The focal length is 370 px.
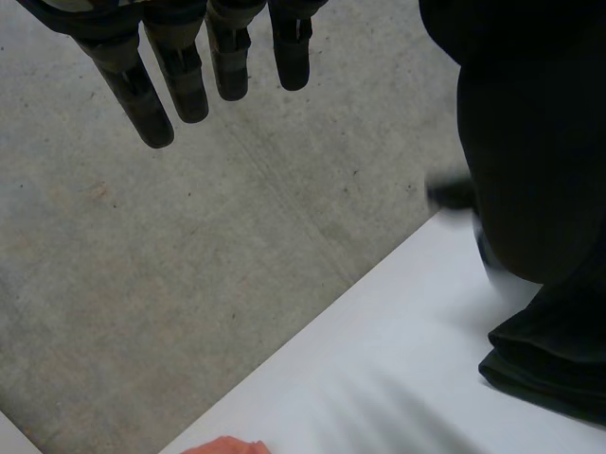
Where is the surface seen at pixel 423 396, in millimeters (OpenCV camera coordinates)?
(107, 150, 331)

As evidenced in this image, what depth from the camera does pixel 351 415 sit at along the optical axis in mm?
375

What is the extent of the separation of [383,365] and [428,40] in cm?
66.8

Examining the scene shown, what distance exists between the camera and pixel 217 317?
65.6 cm

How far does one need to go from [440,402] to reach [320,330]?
323 millimetres

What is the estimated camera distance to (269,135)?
26.79 inches

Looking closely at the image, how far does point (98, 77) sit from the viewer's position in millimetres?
614

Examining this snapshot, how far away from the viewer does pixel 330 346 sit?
543 millimetres

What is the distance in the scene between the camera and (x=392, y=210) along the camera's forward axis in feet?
2.412

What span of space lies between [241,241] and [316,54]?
38.1 centimetres

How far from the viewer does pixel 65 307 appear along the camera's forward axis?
1.971 ft

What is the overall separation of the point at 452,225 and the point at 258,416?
0.434m

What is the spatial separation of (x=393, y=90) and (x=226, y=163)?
14.25 inches

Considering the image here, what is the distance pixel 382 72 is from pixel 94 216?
592mm

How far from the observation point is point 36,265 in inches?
23.29

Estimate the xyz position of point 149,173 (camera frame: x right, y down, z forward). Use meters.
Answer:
(-0.264, -0.097, 0.632)

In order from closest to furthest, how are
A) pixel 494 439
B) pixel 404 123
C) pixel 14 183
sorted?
1. pixel 494 439
2. pixel 14 183
3. pixel 404 123

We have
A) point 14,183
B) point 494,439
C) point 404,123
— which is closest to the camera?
point 494,439

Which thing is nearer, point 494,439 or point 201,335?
point 494,439

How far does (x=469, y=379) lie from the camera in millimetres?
314

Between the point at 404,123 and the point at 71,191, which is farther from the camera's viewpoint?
the point at 404,123

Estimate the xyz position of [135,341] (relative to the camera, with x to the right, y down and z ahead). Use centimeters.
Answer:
(-28.4, 18.9, 62.5)
